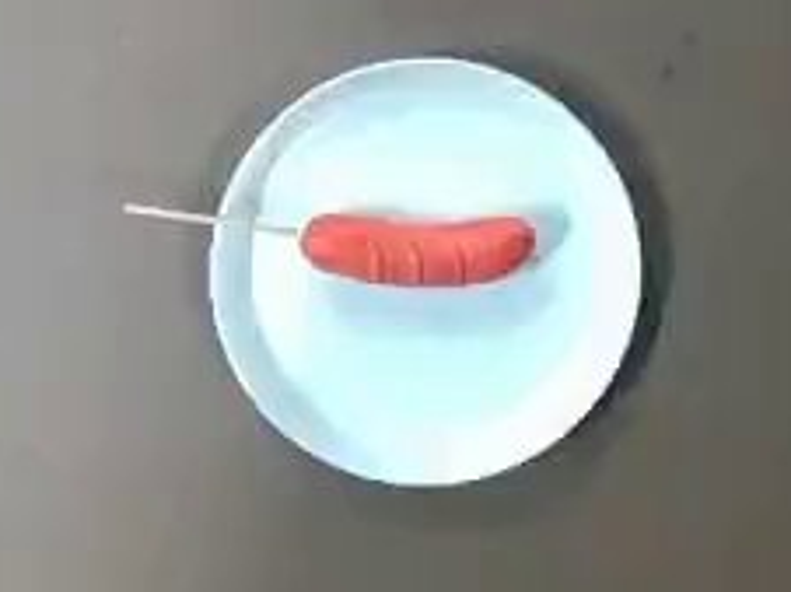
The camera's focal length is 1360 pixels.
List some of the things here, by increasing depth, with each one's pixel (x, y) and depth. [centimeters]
red sausage on stick: [355, 246]; 56.8 cm
white plate: [400, 387]; 60.2 cm

